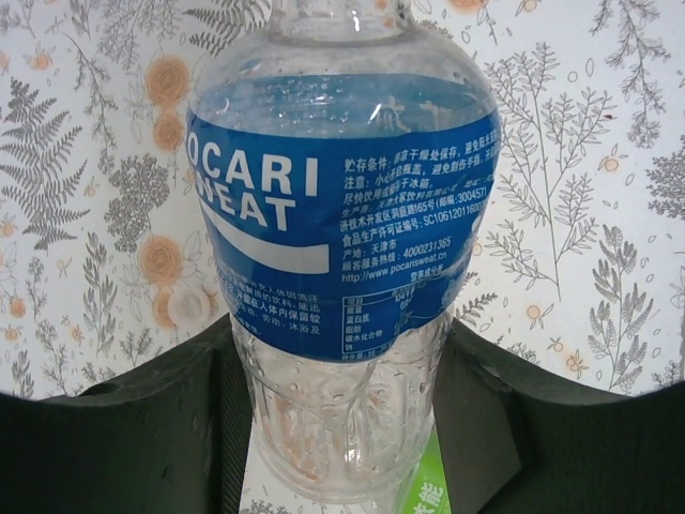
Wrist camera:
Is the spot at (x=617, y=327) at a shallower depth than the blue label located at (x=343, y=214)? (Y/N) N
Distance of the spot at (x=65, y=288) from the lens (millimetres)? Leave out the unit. 375
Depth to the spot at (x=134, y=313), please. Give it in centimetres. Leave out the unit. 35.9
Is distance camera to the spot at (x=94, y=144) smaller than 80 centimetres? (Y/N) Y
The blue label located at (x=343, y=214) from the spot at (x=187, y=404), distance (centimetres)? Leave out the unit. 4.8
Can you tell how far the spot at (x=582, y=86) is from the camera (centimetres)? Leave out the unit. 26.9
